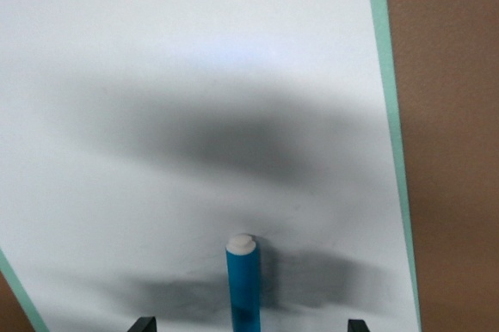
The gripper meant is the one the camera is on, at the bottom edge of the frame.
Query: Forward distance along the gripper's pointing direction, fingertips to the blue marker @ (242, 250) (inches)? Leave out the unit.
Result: 0.4
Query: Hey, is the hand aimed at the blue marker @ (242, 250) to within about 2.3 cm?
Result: No
